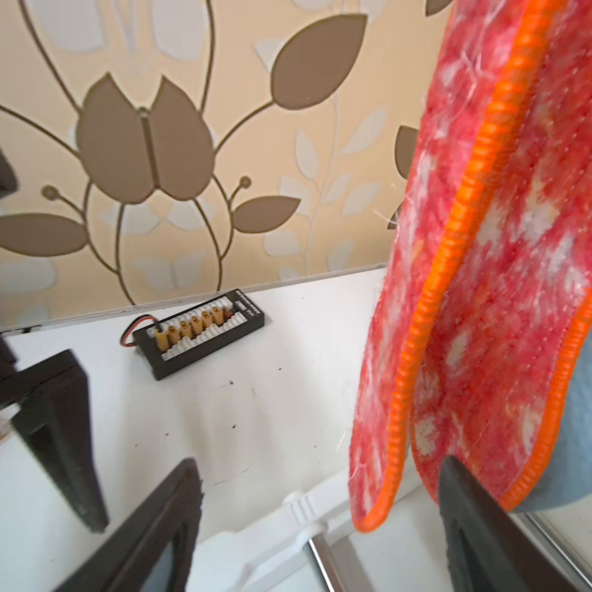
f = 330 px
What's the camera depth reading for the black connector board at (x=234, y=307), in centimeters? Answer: 44.5
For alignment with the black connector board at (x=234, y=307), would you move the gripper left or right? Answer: left
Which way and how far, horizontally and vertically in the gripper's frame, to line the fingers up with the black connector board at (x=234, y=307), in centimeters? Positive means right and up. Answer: (-11.3, -13.0)
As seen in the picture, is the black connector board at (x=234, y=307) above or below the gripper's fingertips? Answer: above
